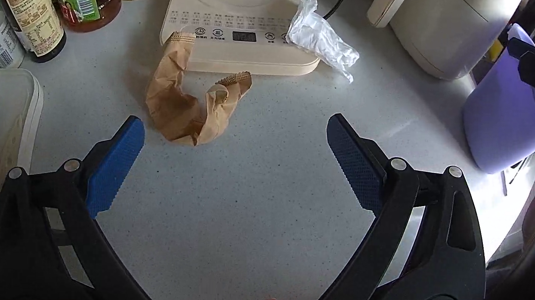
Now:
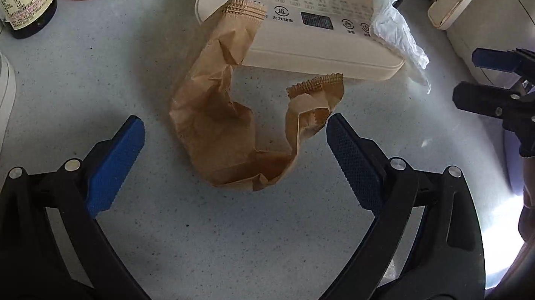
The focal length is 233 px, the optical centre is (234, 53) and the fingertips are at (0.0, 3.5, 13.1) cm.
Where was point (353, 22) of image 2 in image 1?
[275, 33]
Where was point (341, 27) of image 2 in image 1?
[263, 39]
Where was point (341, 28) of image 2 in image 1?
[263, 40]
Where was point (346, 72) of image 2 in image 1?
[264, 70]
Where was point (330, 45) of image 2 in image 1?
[251, 53]
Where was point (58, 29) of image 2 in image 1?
[69, 54]
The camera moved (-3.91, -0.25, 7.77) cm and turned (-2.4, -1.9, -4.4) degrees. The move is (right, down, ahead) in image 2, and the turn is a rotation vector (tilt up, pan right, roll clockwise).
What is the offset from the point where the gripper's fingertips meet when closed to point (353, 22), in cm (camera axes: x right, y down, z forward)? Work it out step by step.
Same point in image 1: (275, 33)
Lens distortion: too large to triangulate
Depth by eye ≈ 16.3 cm
Right of the camera ≈ 9.3 cm
Down from the camera ≈ -2.4 cm
Offset = (right, down, depth) − fingertips = (9.3, -2.4, 16.3) − (0.0, 3.5, 13.1) = (9.3, -5.9, 3.2) cm
If I closed now, would that point be between the fingertips? no
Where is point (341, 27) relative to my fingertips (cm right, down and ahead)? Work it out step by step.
Same point in image 1: (263, 39)
Lens distortion: too large to triangulate
Depth by eye ≈ 15.6 cm
Right of the camera ≈ 7.8 cm
Down from the camera ≈ -1.8 cm
Offset = (right, down, depth) − fingertips = (7.8, -1.8, 15.6) − (0.0, 3.5, 13.1) = (7.8, -5.3, 2.5) cm
If I closed now, would that point be between the fingertips? no
